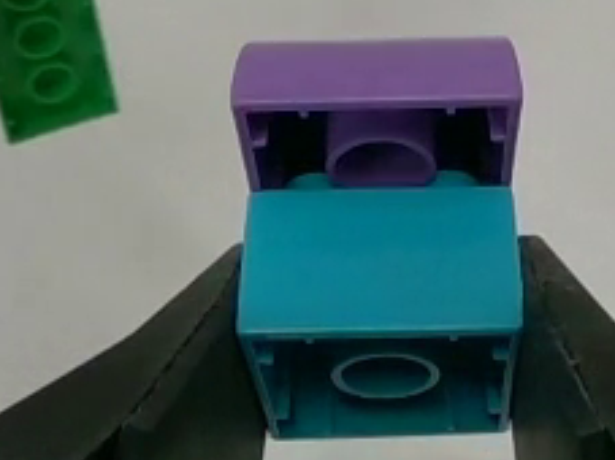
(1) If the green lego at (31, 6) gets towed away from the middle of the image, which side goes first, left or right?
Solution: left
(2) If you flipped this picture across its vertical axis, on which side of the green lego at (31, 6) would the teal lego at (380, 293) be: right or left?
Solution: left
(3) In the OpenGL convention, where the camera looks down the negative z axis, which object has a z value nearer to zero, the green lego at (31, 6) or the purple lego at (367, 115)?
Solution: the purple lego
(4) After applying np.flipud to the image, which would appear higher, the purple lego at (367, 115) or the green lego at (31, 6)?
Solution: the purple lego
